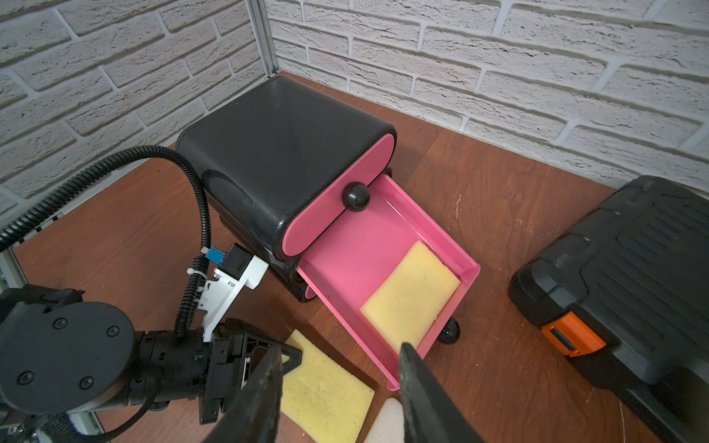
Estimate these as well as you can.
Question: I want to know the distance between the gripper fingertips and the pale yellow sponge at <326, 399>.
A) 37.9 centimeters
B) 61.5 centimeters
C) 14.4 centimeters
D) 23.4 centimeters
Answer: D

